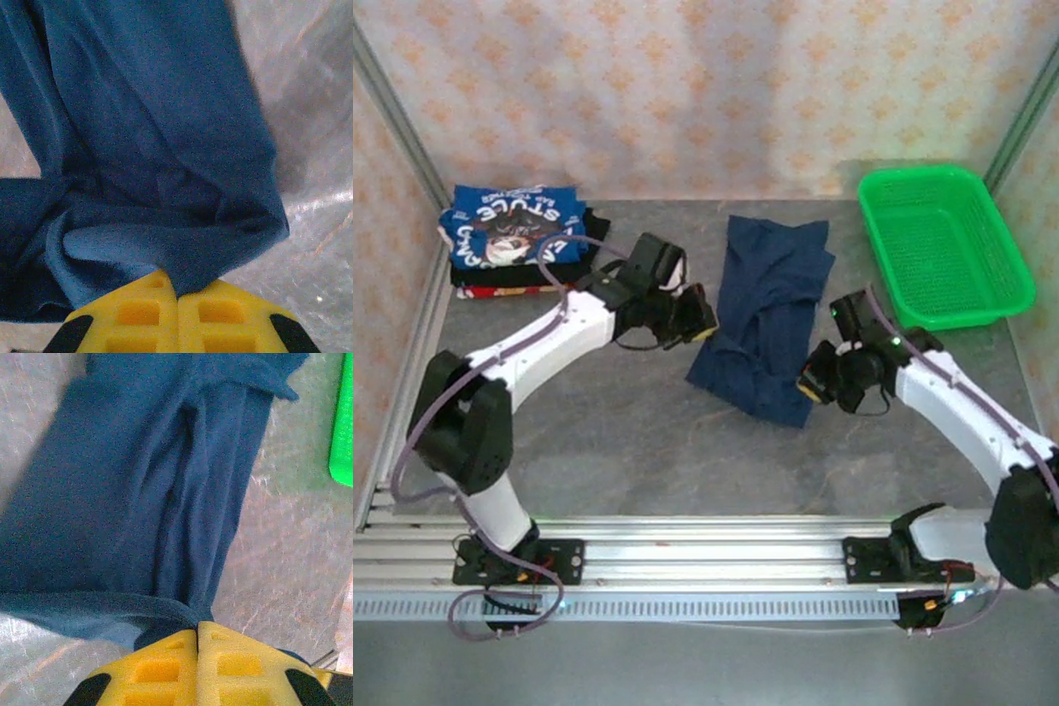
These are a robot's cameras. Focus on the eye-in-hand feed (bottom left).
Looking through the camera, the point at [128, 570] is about 0.235 m away.
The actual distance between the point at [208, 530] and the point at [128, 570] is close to 0.079 m.
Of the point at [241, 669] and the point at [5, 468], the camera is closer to the point at [241, 669].
